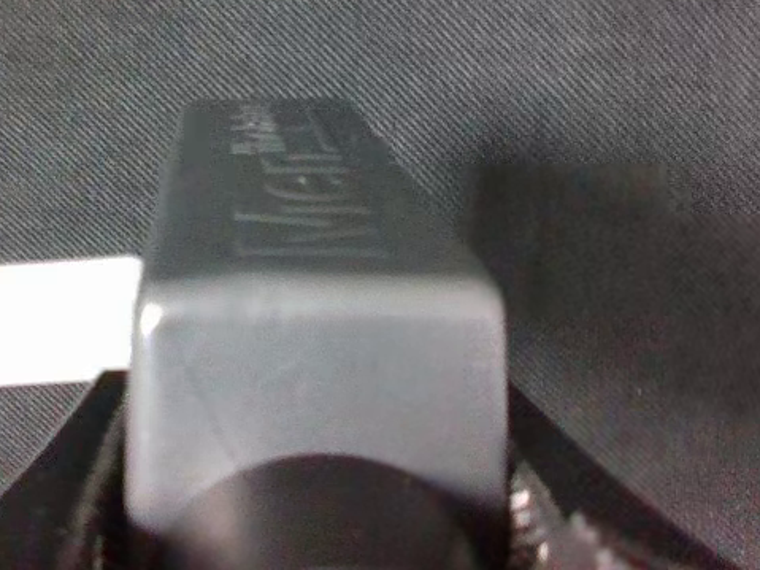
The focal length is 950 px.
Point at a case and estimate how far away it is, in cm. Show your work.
Position in the image: (300, 364)
Edges: (134, 333), (503, 333)
Span in pixels = 503 - 134 = 369 px
True span ~ 3.6 cm
Depth = focal length * true span / span in pixels = 950 * 3.6 / 369 = 9.3 cm
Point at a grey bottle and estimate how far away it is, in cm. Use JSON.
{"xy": [316, 286], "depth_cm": 9.4}
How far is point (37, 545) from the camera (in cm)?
8.2
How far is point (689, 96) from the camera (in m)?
0.27
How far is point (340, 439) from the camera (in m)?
0.09
